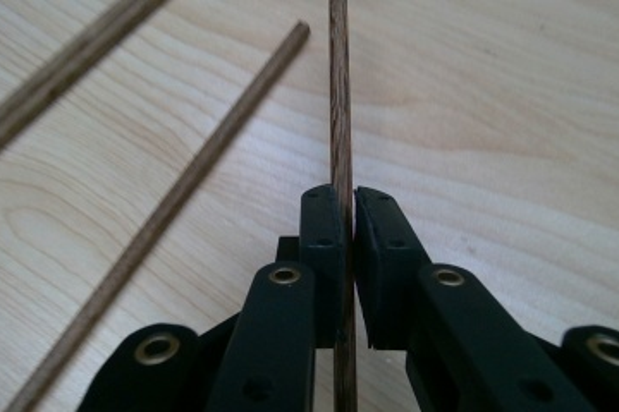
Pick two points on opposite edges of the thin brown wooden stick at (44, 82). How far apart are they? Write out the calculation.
Real size ~ 1.5 cm
Edges: (35, 72), (57, 97)
Apparent size = sqrt((57 - 35)**2 + (97 - 72)**2) = 33 px
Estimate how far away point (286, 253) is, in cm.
8.7
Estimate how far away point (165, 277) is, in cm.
13.1
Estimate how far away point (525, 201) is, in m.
0.146
